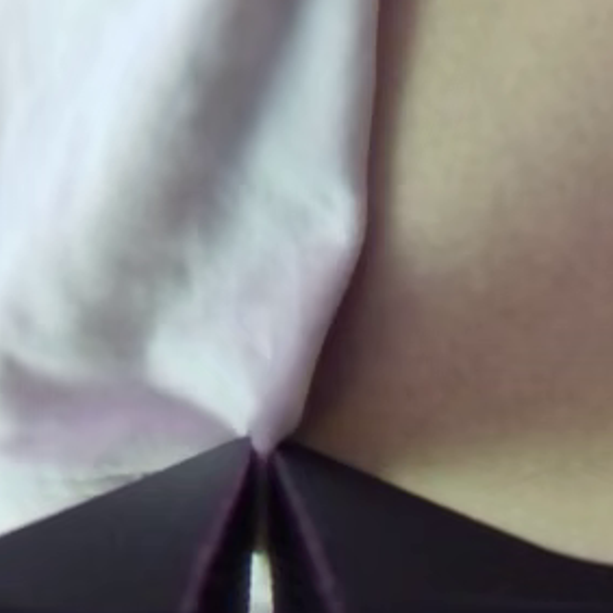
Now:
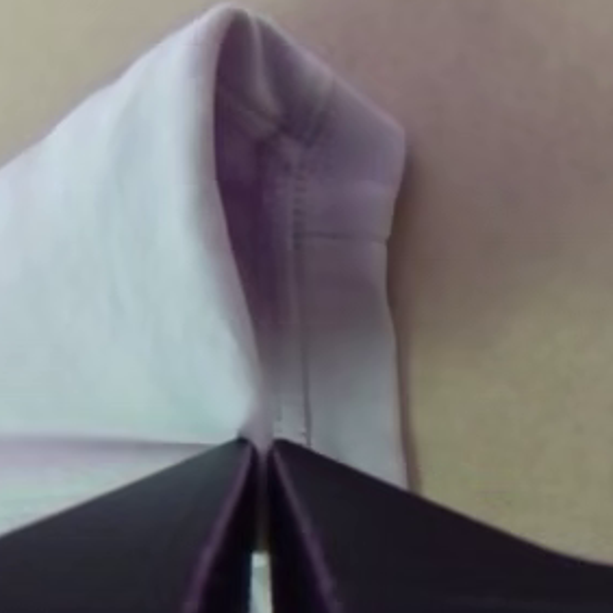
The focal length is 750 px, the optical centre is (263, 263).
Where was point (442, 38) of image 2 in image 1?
out of view
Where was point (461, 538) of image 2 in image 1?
on the gripper
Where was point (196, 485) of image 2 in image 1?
on the gripper
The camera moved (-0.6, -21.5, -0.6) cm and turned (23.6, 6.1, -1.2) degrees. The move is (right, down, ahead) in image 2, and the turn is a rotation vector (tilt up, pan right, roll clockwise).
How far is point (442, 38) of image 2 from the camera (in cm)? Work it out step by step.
Match in image 1: out of view, so can't triangulate
Estimated depth ≈ 16.9 cm
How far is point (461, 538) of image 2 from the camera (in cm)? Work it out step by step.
Match in image 1: it moves with the camera, so can't triangulate
Estimated depth ≈ 6.4 cm
